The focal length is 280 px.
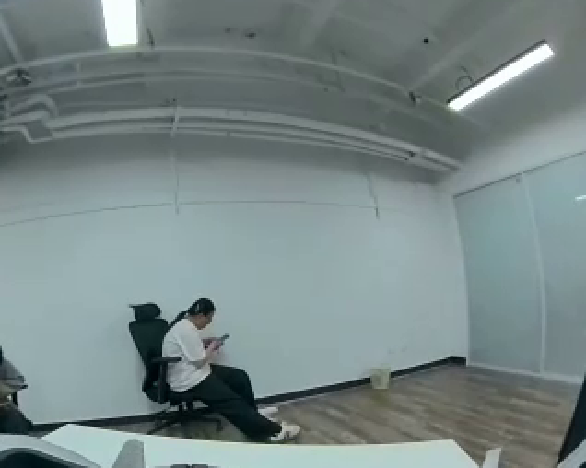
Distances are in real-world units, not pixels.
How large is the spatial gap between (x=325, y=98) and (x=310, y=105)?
0.282m

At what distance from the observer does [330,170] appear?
3.643 meters

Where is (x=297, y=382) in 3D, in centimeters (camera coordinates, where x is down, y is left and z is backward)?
(150.6, -12.2, -269.0)

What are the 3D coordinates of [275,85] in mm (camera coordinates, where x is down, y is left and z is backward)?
(-1684, 117, -3263)

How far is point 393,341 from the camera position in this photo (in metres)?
3.437

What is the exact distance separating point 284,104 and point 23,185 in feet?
9.441

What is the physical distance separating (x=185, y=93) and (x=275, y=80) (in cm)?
93.2

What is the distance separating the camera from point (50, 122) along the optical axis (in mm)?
1823

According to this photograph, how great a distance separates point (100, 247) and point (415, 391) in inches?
140.85

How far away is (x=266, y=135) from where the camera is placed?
2.978m

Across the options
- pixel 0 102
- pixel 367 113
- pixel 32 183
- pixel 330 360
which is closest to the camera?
pixel 0 102

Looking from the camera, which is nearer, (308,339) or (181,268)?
(181,268)

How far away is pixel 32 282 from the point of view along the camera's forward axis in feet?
5.797

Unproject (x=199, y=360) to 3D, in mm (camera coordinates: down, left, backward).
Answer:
(899, 642, -1790)

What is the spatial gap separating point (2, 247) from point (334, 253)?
3471mm

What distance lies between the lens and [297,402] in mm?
2566

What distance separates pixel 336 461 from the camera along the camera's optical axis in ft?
1.352

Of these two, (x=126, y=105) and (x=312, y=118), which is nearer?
(x=126, y=105)

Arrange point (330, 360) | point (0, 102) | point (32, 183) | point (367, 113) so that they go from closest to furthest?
point (0, 102) < point (32, 183) < point (330, 360) < point (367, 113)

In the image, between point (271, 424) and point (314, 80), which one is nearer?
point (271, 424)

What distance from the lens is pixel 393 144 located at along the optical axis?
139.65 inches

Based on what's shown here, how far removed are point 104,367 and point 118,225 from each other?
4.455 feet

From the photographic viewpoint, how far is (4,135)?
1.792 meters
